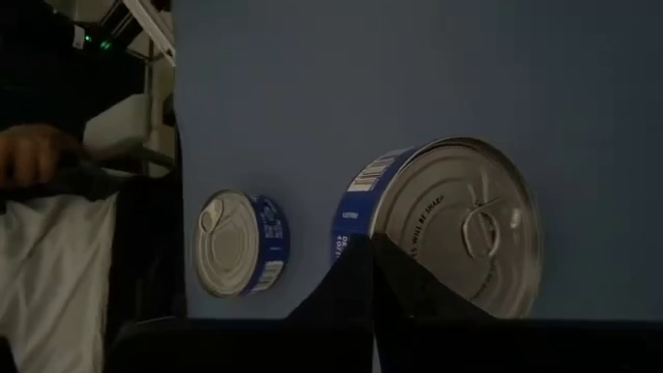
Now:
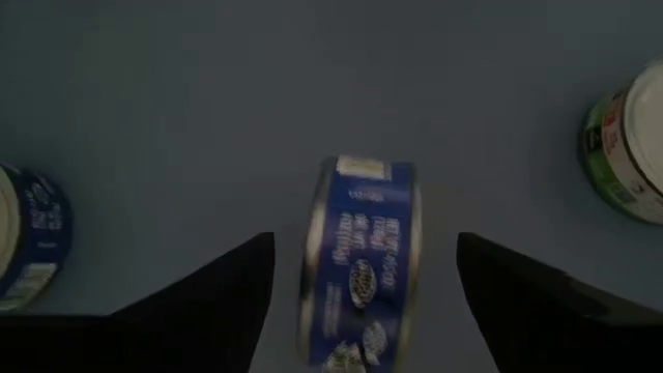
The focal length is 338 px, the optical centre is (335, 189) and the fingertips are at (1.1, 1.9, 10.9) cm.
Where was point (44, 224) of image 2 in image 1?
[272, 234]
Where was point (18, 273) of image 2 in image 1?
[262, 268]
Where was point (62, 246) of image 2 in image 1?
[284, 247]
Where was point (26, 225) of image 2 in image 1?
[262, 236]
